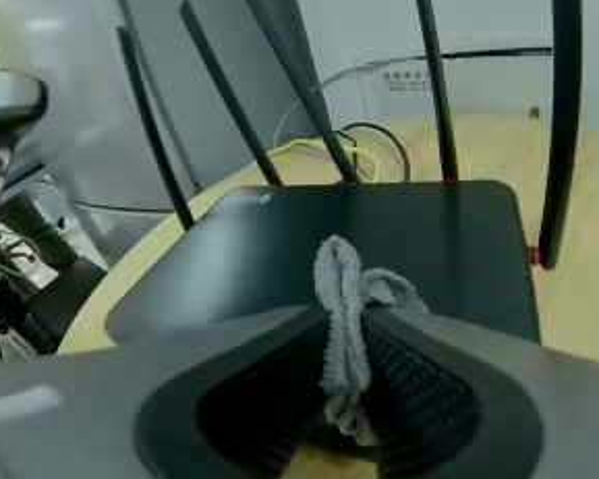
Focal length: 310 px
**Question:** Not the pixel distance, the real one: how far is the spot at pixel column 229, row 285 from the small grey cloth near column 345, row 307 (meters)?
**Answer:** 0.106

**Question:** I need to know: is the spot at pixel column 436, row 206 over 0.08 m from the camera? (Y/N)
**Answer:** Y

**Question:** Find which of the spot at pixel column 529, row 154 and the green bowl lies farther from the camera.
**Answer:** Not in frame

